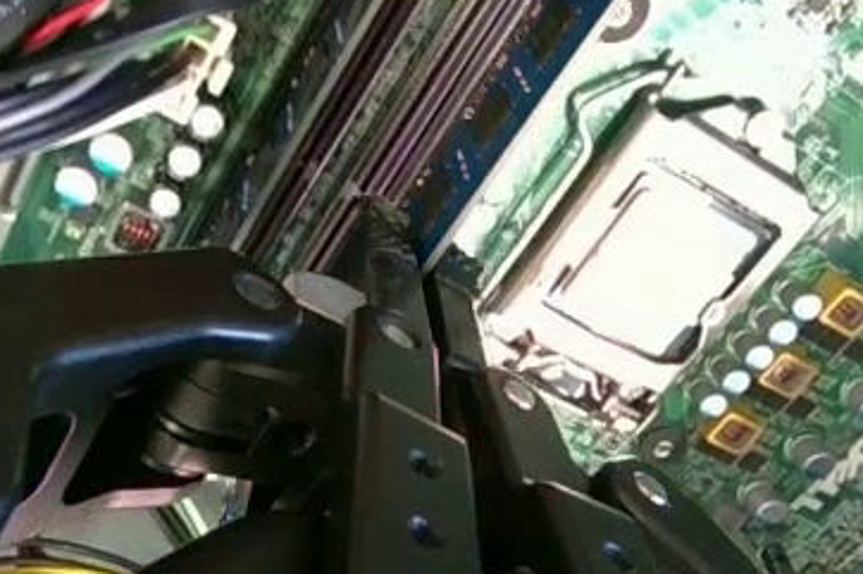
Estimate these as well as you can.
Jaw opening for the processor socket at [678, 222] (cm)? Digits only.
5.5

